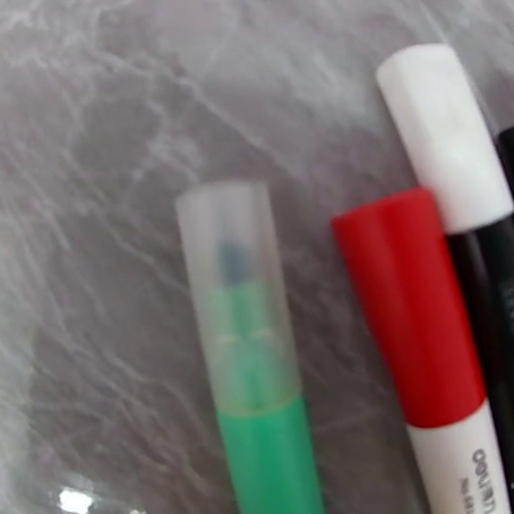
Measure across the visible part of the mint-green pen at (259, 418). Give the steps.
Physical span ≈ 1.4 cm
Edges: (220, 425), (305, 410)
Span in pixels = √((305 − 220)² + (425 − 410)²) = 86 px
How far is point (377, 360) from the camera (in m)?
0.087
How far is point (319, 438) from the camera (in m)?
0.089
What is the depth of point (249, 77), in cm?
7.9
